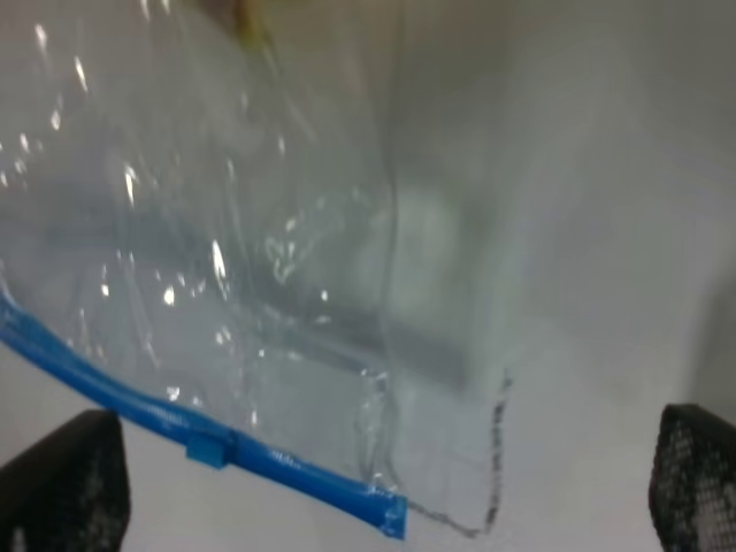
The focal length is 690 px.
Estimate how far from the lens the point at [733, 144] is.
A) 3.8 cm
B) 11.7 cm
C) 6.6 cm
B
